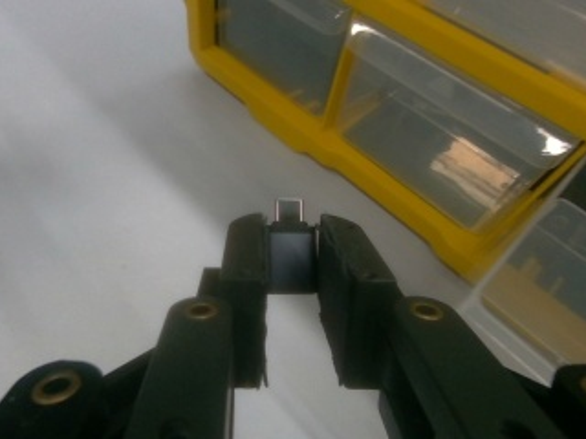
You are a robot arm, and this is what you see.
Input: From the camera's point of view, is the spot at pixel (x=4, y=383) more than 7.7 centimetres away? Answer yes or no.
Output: Yes
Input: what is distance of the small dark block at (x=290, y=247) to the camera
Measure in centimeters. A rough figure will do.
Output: 9 centimetres
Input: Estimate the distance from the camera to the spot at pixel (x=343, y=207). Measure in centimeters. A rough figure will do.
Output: 27 centimetres
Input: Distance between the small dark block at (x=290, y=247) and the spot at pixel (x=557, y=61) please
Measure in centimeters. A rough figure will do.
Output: 15 centimetres
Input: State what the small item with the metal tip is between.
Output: It is between the two black fingers of the gripper.
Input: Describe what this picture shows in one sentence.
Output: A black two-fingered gripper holds a small dark item with a silver metal connector tip above a pale surface, near a yellow-framed unit with clear plastic compartments.
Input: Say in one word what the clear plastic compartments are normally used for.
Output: Storage
